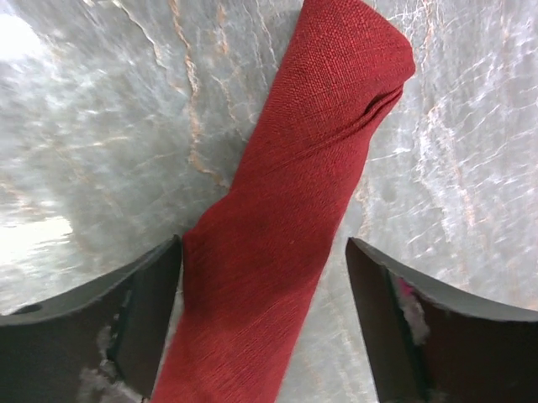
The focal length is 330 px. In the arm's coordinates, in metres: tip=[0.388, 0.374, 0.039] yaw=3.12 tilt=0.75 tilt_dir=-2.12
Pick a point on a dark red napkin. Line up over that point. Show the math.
Dark red napkin: pixel (256, 251)
Spot straight below the gripper: (263, 248)
Offset right in the image ~ -0.008 m
Offset up in the image ~ 0.004 m
Image right, in the arm's axes = (cos(yaw), sin(yaw)) = (cos(3.12), sin(3.12)) = (-1.000, 0.022)
Image up, in the arm's axes = (-sin(yaw), cos(yaw)) = (-0.022, -1.000)
Move = offset right * image right + offset up * image up = -0.008 * (-1.000, 0.022) + 0.004 * (-0.022, -1.000) = (0.008, -0.004) m
Target = tip + move = (0.388, 0.374) + (0.008, -0.004) = (0.396, 0.370) m
Length of the move = sqrt(0.008**2 + (-0.004)**2) = 0.009 m
Lined up to begin with (within 0.02 m)? 0.009 < 0.02, so yes
